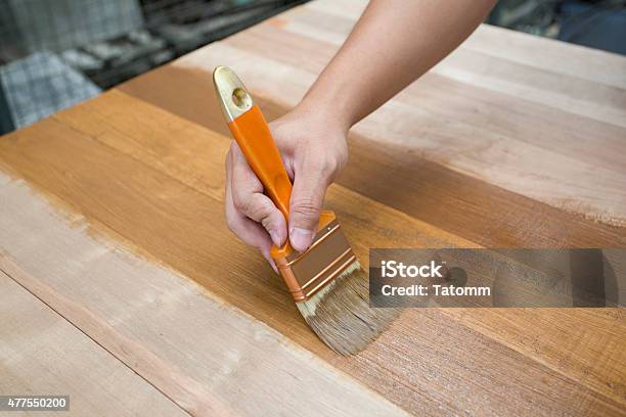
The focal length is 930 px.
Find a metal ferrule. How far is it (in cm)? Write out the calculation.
Location: (317, 263)
Endpoints: (288, 287), (345, 237)
Size in the image = sqrt((345 - 288)**2 + (287 - 237)**2) = 76 px
Actual size ~ 4.8 cm
Depth = focal length * actual size / size in the image = 930 * 4.8 / 76 = 58.7 cm
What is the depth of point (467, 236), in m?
0.664
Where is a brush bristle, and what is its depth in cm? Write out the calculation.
Location: (346, 313)
Endpoints: (296, 303), (383, 330)
Size in the image = sqrt((383 - 296)**2 + (330 - 303)**2) = 91 px
Actual size ~ 5.9 cm
Depth = focal length * actual size / size in the image = 930 * 5.9 / 91 = 60.3 cm
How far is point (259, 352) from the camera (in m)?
0.589
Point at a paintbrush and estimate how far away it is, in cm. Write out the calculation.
Location: (329, 248)
Endpoints: (217, 68), (362, 346)
Size in the image = sqrt((362 - 217)**2 + (346 - 68)**2) = 314 px
Actual size ~ 20.1 cm
Depth = focal length * actual size / size in the image = 930 * 20.1 / 314 = 59.5 cm
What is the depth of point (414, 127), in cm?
79.5
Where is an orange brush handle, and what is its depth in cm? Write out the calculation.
Location: (263, 156)
Endpoints: (243, 113), (288, 217)
Size in the image = sqrt((288 - 243)**2 + (217 - 113)**2) = 113 px
Actual size ~ 7.0 cm
Depth = focal length * actual size / size in the image = 930 * 7.0 / 113 = 57.6 cm
